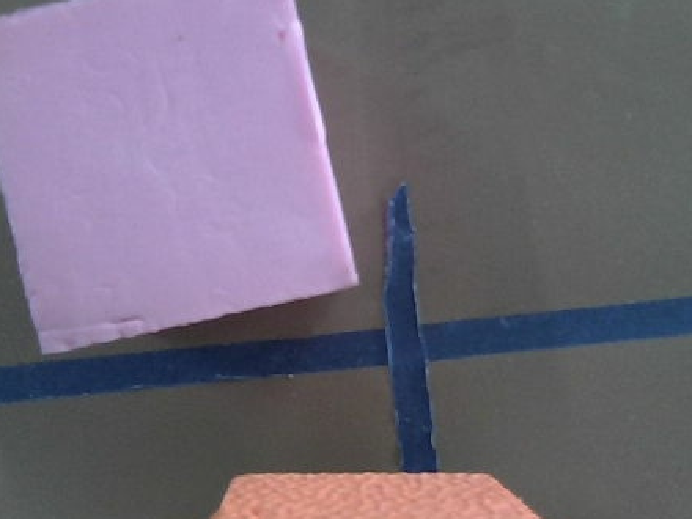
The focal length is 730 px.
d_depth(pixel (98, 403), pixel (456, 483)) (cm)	5
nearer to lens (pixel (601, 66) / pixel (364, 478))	pixel (364, 478)
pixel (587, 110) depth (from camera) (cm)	19
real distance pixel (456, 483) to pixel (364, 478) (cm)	2
